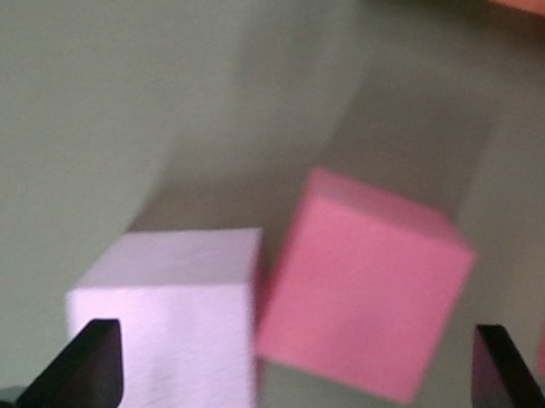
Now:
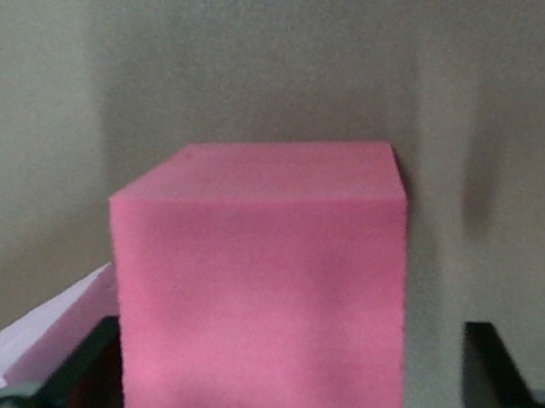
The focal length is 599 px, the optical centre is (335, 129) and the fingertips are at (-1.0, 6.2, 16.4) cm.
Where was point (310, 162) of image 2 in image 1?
[404, 210]
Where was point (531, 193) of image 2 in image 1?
[510, 274]
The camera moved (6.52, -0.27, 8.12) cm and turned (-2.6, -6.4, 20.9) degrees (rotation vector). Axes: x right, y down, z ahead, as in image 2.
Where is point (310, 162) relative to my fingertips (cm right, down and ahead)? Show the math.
Same point in image 1: (404, 210)
Lens distortion: small
Corrected for the turn = (404, 210) rotated by (2.6, 6.4, -20.9) degrees = (491, 142)
Shift in x = 491 - 310 = 181 px
Pixels from centre = 491 - 335 = 156 px
Depth = (focal length * move right - pixels from centre * move ahead) / shift = (599 * 6.52 - 156 * 8.12) / 181 = (3905.48 - 1266.72) / 181 = 2638.76 / 181 = 14.6 cm
Right of the camera = (x - centre x) * depth / focal length = (310 - 335) * 14.6 / 599 = -0.6 cm
Down from the camera = (y - centre y) * depth / focal length = (162 - 129) * 14.6 / 599 = 0.8 cm
Offset = (right, down, depth) - fingertips = (-0.6, 0.8, 14.6) - (-1.0, 6.2, 16.4) = (0.4, -5.4, -1.8) cm
Between the fingers? no
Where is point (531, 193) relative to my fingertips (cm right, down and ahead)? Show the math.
Same point in image 1: (510, 274)
Lens distortion: small
Corrected for the turn = (510, 274) rotated by (2.6, 6.4, -20.9) degrees = (620, 165)
Shift in x = 620 - 531 = 89 px
Pixels from centre = 620 - 335 = 285 px
Depth = (focal length * move right - pixels from centre * move ahead) / shift = (599 * 6.52 - 285 * 8.12) / 89 = (3905.48 - 2314.2) / 89 = 1591.28 / 89 = 17.9 cm
Right of the camera = (x - centre x) * depth / focal length = (531 - 335) * 17.9 / 599 = 5.9 cm
Down from the camera = (y - centre y) * depth / focal length = (193 - 129) * 17.9 / 599 = 1.9 cm
Offset = (right, down, depth) - fingertips = (5.9, 1.9, 17.9) - (-1.0, 6.2, 16.4) = (6.9, -4.3, 1.5) cm
Between the fingers? no
